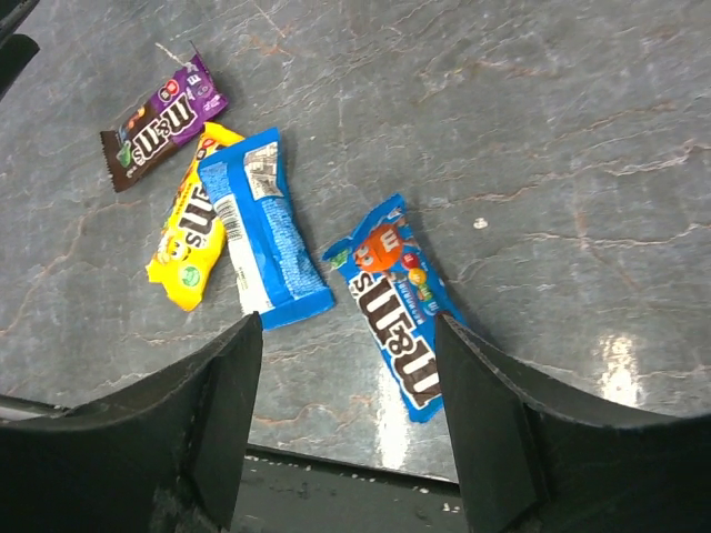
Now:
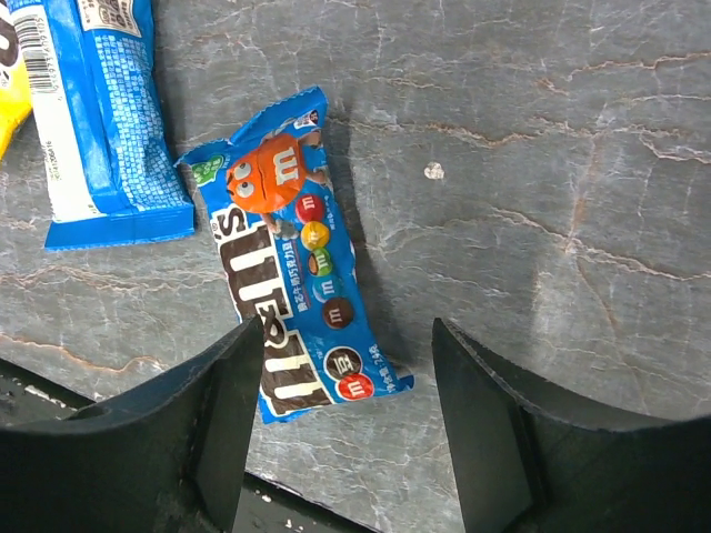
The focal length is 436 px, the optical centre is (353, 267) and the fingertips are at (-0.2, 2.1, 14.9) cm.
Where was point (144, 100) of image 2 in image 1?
[292, 229]
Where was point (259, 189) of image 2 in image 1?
[376, 258]
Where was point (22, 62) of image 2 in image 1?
[221, 227]
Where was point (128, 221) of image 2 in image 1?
[289, 308]
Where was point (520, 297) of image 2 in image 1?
[562, 284]
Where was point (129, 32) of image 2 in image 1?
[277, 195]
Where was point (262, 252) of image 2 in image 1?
[387, 294]
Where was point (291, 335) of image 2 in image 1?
[418, 341]
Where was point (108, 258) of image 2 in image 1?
[276, 339]
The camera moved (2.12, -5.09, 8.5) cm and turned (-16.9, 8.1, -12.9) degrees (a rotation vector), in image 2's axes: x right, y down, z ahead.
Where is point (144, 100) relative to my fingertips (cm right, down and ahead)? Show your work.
In image 1: (292, 229)
Lens distortion: small
With the camera's turn undone = (292, 229) rotated by (16.9, -8.1, 12.9) degrees = (247, 67)
Parallax in x = 247 − 144 = 103 px
Pixels from centre = 247 − 353 = -106 px
Depth = (focal length × move right − pixels from centre × move ahead) ÷ parallax = (436 × 2.12 − (-106) × 8.5) ÷ 103 = (924.32 − (-901)) ÷ 103 = 1825.32 ÷ 103 = 17.7 cm
Right of the camera ≈ -8.6 cm
Down from the camera ≈ -6.9 cm
Offset = (right, down, depth) − fingertips = (-8.6, -6.9, 17.7) − (-0.2, 2.1, 14.9) = (-8.4, -9.0, 2.8) cm
Between the fingers? no
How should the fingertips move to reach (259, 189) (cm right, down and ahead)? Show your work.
In image 1: (376, 258)
Lens distortion: small
With the camera's turn undone = (376, 258) rotated by (16.9, -8.1, 12.9) degrees = (331, 124)
Parallax in x = 331 − 259 = 72 px
Pixels from centre = 331 − 353 = -22 px
Depth = (focal length × move right − pixels from centre × move ahead) ÷ parallax = (436 × 2.12 − (-22) × 8.5) ÷ 72 = (924.32 − (-187)) ÷ 72 = 1111.32 ÷ 72 = 15.4 cm
Right of the camera = (x − centre x) × depth ÷ focal length = (259 − 353) × 15.4 ÷ 436 = -3.3 cm
Down from the camera = (y − centre y) × depth ÷ focal length = (189 − 267) × 15.4 ÷ 436 = -2.8 cm
Offset = (right, down, depth) − fingertips = (-3.3, -2.8, 15.4) − (-0.2, 2.1, 14.9) = (-3.1, -4.9, 0.5) cm
Between the fingers? no
